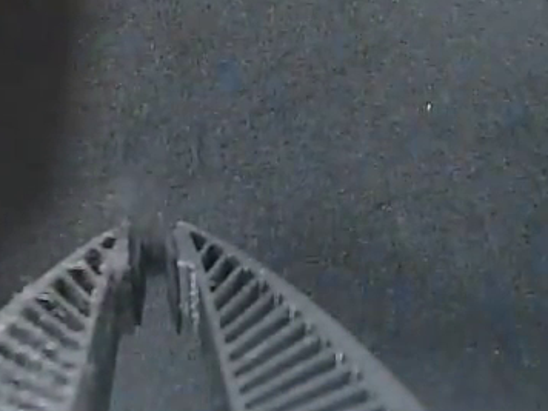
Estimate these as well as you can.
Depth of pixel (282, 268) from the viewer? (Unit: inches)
7.3 in
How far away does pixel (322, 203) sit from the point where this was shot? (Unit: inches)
7.7 in
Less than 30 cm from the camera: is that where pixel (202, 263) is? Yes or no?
Yes
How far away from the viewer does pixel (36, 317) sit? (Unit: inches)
4.1 in
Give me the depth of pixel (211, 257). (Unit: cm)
12.7 cm
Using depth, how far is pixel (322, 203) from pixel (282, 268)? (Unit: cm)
2.2 cm
